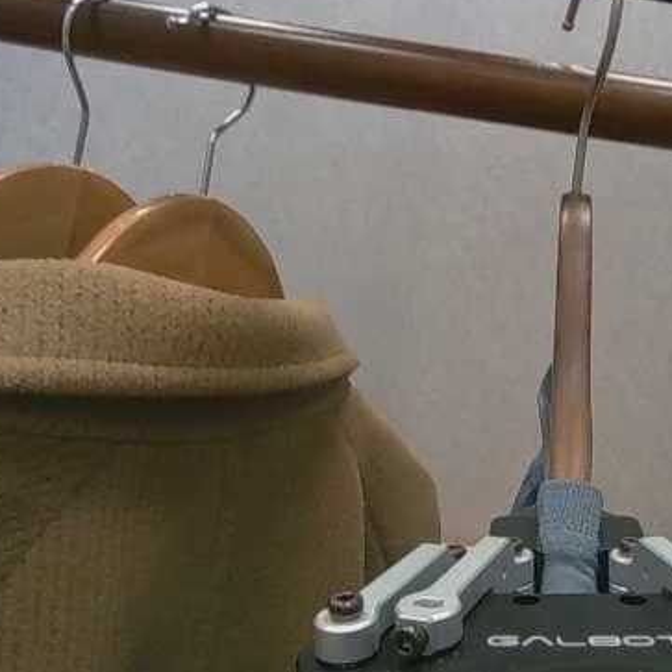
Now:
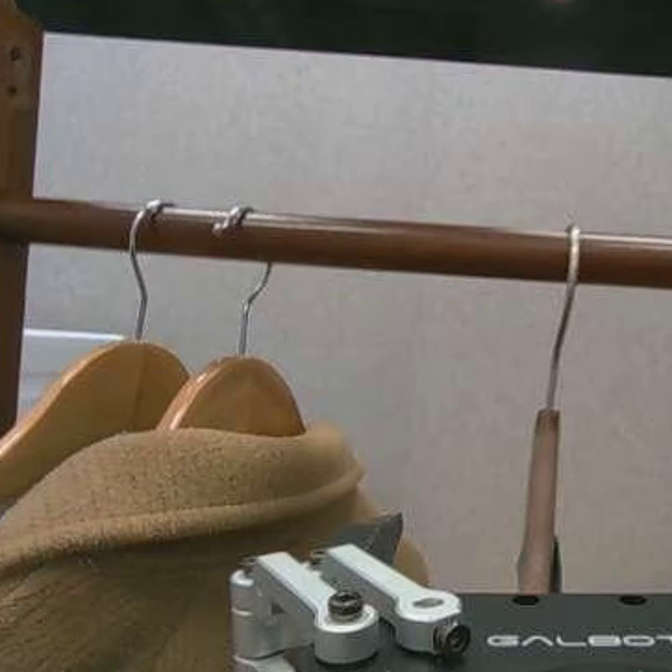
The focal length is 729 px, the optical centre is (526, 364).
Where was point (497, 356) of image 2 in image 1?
[497, 287]
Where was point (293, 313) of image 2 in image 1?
[289, 222]
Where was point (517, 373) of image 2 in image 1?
[516, 307]
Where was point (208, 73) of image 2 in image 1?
out of view
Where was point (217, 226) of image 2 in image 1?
[172, 20]
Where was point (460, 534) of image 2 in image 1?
[442, 465]
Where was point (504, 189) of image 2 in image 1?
hidden
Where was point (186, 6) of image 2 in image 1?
out of view
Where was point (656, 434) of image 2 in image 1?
[652, 383]
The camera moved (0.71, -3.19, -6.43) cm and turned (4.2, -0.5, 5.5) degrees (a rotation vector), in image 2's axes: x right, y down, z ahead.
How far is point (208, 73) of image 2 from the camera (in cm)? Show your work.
In image 1: out of view, so can't triangulate
Depth: about 199.8 cm
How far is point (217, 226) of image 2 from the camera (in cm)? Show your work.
In image 1: (172, 20)
Lens distortion: small
Corrected for the turn = (172, 20) rotated by (-4.2, 0.5, -5.5) degrees = (162, 118)
Shift in y = 118 - 226 = -108 px
Pixels from centre = 118 - 364 = -246 px
Depth = (focal length * move down - pixels from centre * move ahead) / shift = (729 * (-3.19) - (-246) * (-6.43)) / (-108) = (-2325.51 - 1581.78) / (-108) = -3907.29 / (-108) = 36.2 cm
